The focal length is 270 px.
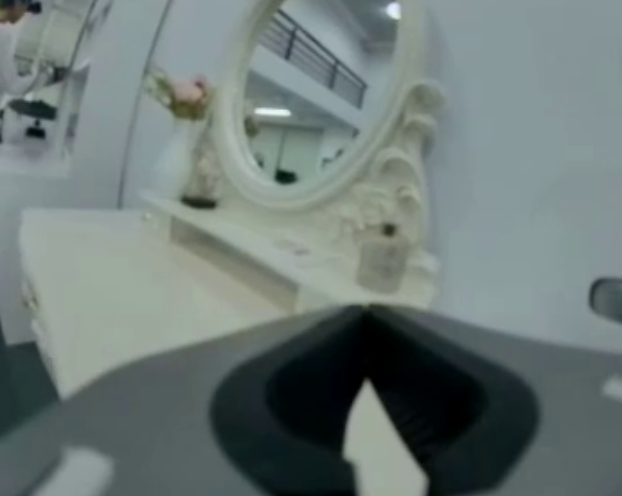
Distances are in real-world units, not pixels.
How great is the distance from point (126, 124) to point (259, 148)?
34.60 inches

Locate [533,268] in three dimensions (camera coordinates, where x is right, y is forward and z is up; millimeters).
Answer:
(358, 367, -55)

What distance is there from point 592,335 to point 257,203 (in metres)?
0.69

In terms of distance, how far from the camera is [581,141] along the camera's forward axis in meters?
0.28

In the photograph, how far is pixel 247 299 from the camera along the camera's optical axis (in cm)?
48.7

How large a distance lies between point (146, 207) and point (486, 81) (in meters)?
0.82

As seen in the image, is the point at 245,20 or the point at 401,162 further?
the point at 245,20

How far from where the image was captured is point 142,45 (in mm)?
966

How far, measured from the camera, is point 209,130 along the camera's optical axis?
671 mm

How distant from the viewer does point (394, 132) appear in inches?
15.64

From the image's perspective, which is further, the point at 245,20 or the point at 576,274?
the point at 245,20

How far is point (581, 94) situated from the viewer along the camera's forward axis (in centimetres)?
26.0

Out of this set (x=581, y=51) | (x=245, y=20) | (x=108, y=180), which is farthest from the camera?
(x=108, y=180)

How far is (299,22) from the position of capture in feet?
1.83

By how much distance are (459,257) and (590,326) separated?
26.6cm

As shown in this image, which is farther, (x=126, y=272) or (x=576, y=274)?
(x=126, y=272)

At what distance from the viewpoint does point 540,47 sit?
0.28 m

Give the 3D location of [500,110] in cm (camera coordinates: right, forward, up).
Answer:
(32.0, 34.5, 22.0)

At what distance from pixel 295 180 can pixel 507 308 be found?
0.46 m

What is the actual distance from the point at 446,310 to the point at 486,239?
5.70 inches

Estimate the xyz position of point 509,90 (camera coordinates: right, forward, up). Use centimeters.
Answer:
(33.7, 32.8, 25.3)

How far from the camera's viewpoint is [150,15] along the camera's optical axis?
35.71 inches

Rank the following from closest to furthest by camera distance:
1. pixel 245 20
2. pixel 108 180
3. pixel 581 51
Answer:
pixel 581 51 → pixel 245 20 → pixel 108 180
